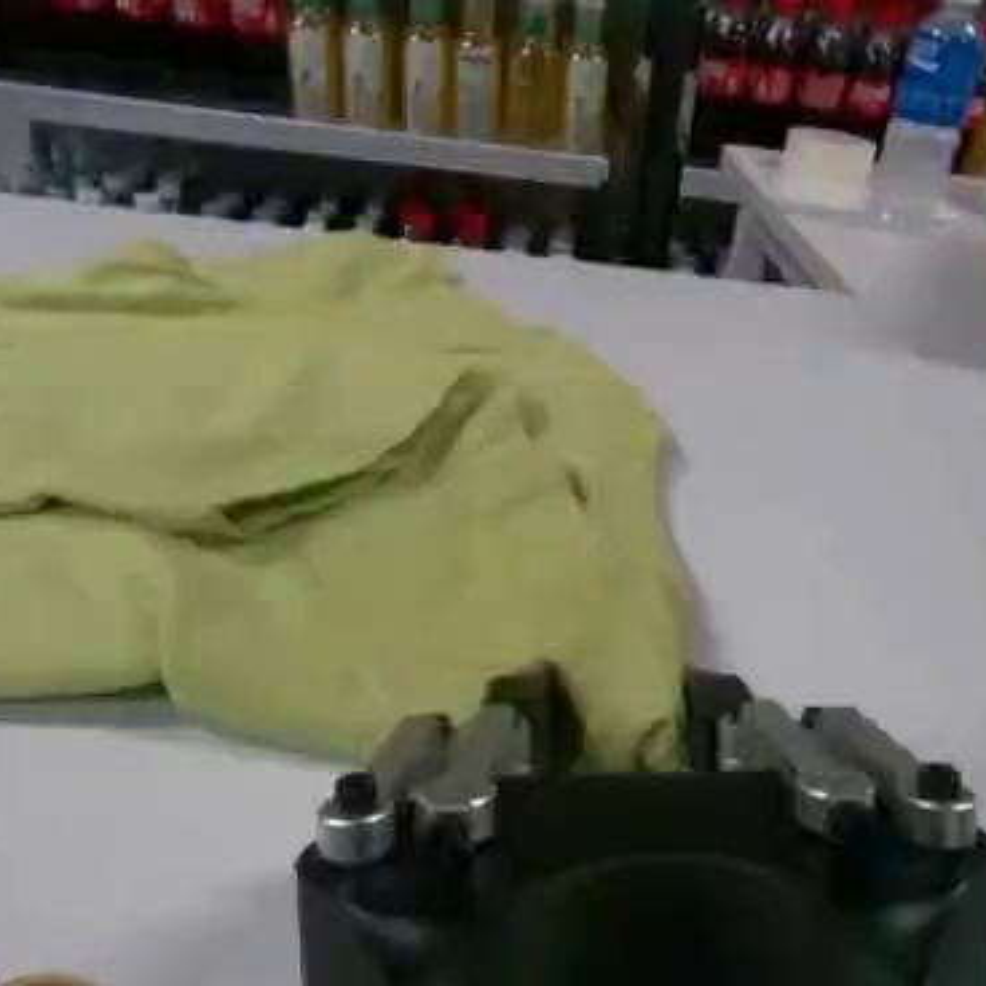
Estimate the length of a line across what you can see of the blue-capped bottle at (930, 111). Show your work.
Real size ≈ 6.2 cm
Opposite edges: (896, 102), (966, 121)
Apparent size = √((966 - 896)² + (121 - 102)²) = 73 px
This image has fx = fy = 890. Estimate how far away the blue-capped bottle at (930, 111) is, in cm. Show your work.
Depth = focal length × real size / apparent size = 890 × 6.2 / 73 = 75.6 cm
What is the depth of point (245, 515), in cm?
28.1
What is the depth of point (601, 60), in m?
1.169
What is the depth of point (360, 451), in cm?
30.9
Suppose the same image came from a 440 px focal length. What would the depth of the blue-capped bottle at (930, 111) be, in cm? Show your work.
Depth = focal length × real size / apparent size = 440 × 6.2 / 73 = 37.4 cm
